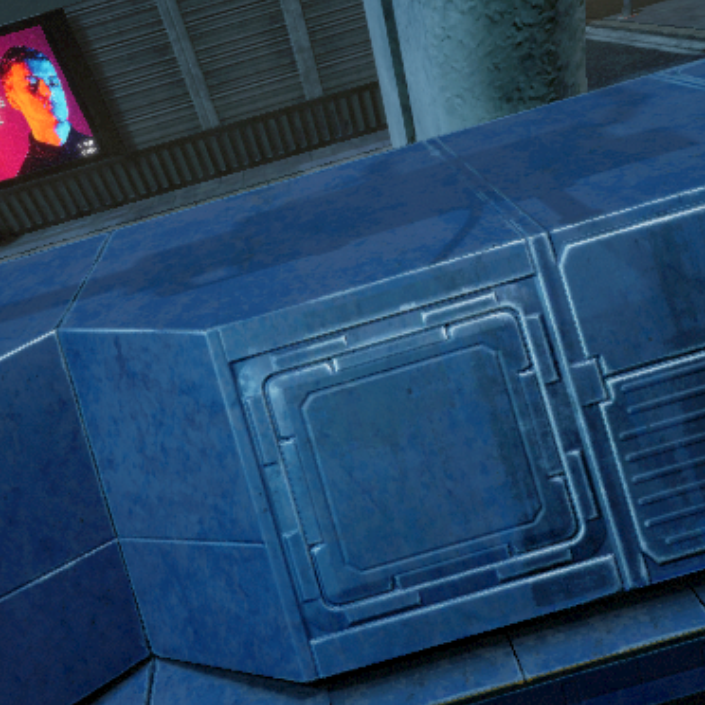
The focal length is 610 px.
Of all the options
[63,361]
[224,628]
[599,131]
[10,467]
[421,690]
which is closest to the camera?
[421,690]

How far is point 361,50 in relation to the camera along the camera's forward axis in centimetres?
1096

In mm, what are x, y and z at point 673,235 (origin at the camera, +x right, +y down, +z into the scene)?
(816, -288, 1546)

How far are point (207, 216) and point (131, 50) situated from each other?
31.7ft

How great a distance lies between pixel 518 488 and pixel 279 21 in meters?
10.9

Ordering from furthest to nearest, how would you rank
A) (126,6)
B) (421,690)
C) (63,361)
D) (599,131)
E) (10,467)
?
(126,6), (599,131), (63,361), (10,467), (421,690)

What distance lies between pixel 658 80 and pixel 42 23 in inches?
415

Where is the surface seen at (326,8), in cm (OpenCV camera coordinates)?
(-39, -555, 1062)

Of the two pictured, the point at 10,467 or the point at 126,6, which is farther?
the point at 126,6

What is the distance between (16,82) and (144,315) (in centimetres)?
1095

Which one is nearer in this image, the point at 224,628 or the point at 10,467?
the point at 224,628

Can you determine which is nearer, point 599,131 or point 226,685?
point 226,685

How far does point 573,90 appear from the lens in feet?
10.2

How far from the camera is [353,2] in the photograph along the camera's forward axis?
10.6 meters

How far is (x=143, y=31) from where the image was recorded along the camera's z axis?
10452mm

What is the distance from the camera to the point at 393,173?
2.31m

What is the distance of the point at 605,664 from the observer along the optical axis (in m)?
1.59

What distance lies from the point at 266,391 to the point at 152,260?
2.84 ft

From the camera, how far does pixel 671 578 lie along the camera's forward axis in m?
1.46

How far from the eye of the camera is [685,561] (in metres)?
1.45

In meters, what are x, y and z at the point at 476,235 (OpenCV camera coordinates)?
(0.33, -0.30, 1.65)

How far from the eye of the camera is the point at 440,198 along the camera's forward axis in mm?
1965

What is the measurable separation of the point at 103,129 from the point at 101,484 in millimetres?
10628
